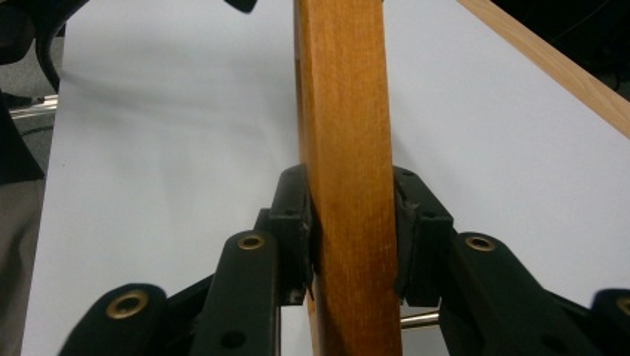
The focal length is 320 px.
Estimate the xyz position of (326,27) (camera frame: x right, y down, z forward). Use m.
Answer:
(0.003, -0.038, 0.082)

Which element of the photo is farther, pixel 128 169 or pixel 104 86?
pixel 104 86

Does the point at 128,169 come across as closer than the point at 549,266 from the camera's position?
No

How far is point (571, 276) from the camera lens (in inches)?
8.75

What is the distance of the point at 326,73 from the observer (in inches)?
3.28

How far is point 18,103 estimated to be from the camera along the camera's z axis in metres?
1.166

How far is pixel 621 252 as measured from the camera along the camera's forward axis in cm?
23.5

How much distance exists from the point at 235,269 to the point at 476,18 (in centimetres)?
50.6

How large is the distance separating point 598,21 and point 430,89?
1.461 metres

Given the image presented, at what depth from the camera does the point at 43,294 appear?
197 mm

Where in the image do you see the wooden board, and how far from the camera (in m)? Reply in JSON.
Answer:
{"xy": [345, 149], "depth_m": 0.083}

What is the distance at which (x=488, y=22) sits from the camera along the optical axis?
18.46 inches

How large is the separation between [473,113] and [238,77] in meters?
0.240

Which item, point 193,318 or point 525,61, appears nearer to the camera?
point 193,318

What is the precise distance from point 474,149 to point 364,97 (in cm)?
24.5

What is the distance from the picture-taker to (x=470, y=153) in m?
0.287

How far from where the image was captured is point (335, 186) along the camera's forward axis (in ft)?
0.273

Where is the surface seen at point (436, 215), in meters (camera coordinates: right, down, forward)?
(0.028, 0.009, 0.074)
